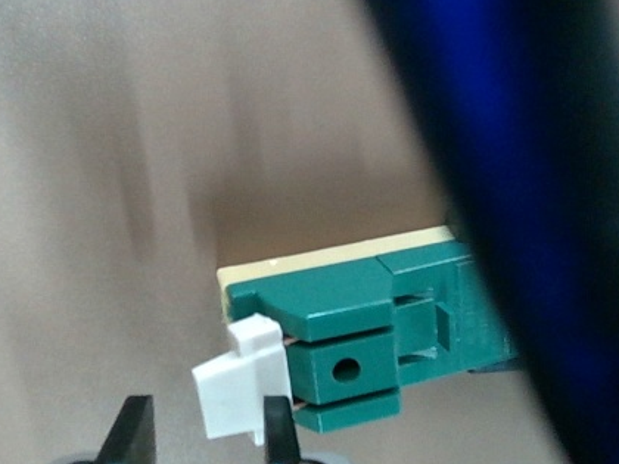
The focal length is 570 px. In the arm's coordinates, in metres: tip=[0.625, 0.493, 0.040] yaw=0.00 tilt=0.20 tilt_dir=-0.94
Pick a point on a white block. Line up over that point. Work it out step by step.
White block: at (245, 395)
Where the gripper would land: (206, 429)
Offset right in the image ≈ 0.012 m
Offset up in the image ≈ 0.012 m
Image right, in the arm's axes = (cos(yaw), sin(yaw)) = (cos(0.00), sin(0.00)) = (1.000, 0.000)
Image up, in the arm's axes = (-sin(yaw), cos(yaw)) = (0.000, 1.000)
Move = offset right × image right + offset up × image up = 0.012 × (1.000, 0.000) + 0.012 × (0.000, 1.000) = (0.012, 0.012) m
Goal = tip + move = (0.625, 0.493) + (0.012, 0.012) = (0.637, 0.505) m
Length of the move = √(0.012² + 0.012²) = 0.017 m
Lined up before moving (within 0.02 m)? 0.017 < 0.02, so yes
